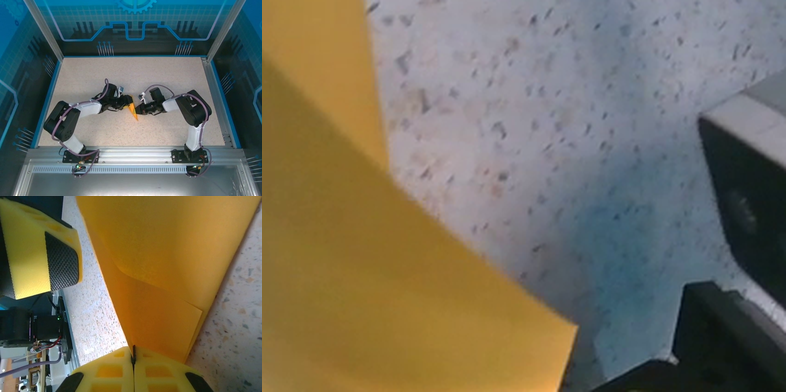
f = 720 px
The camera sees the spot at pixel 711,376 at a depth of 159 mm.
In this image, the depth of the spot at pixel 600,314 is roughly 201 mm.
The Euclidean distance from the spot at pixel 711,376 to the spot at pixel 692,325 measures 21 mm.
